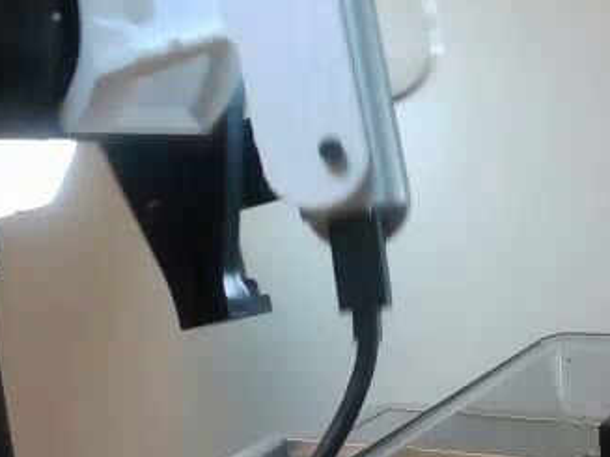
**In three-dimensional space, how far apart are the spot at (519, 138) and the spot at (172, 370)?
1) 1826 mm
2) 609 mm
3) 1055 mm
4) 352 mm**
2

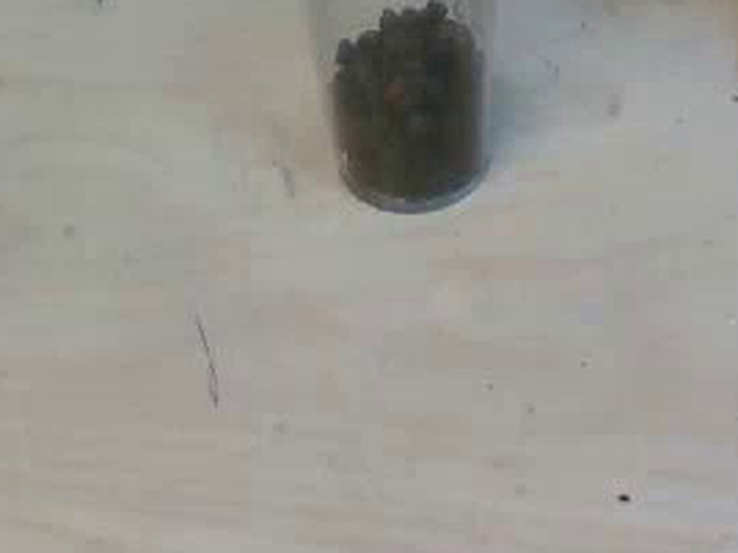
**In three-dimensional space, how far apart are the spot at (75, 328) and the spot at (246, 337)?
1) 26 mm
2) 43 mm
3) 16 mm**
2

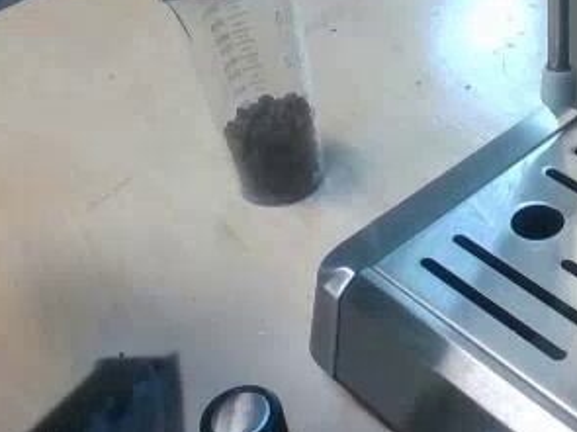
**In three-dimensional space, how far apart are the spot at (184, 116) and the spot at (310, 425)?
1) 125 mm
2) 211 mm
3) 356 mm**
2

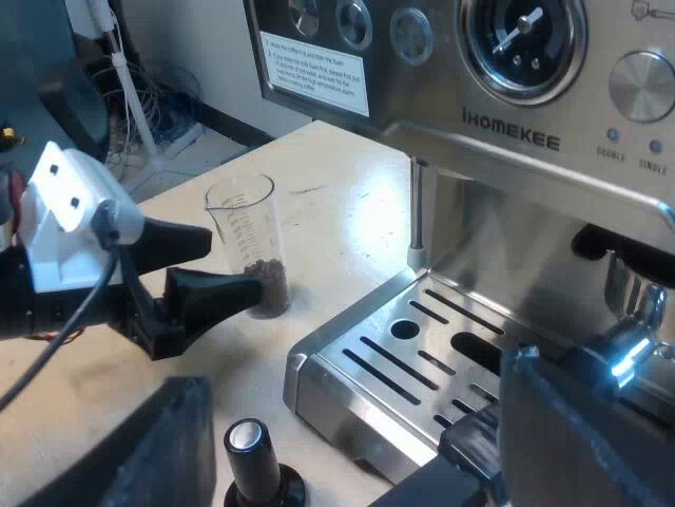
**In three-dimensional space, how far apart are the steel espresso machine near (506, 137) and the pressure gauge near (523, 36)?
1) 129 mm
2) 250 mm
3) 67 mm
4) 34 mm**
4

